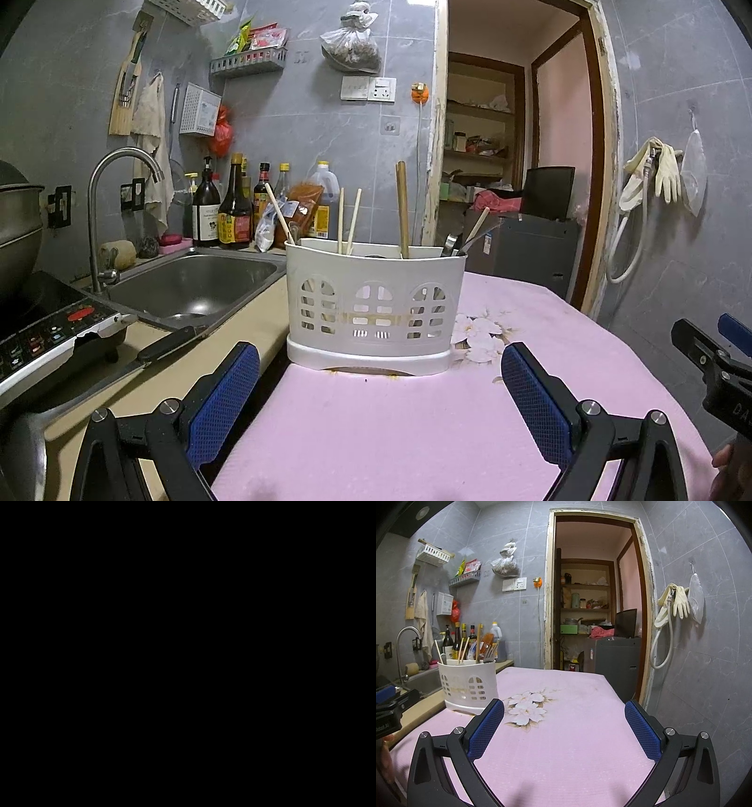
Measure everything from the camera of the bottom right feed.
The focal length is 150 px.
The real-world distance between the fork at (490, 651) and the doorway at (597, 606) is approximately 80.9 inches.
The holder at (468, 685) and pixel (671, 739) sit about 13.9 inches from each other.
Looking at the fork at (490, 651) and the doorway at (597, 606), what sits nearer the lens is the fork.
As the crow flies, pixel (608, 746) to pixel (600, 661) is 42.3 inches.
The picture puts the holder at (468, 685) at a depth of 10.9 inches.
Pixel (671, 739) lies at roughly 2.1 inches from the camera.
Of the pair pixel (531, 666) and pixel (608, 746), the one farther out is pixel (531, 666).
The distance from the camera to pixel (593, 594) minus the distance to pixel (600, 661) comes out to 32.3 inches.
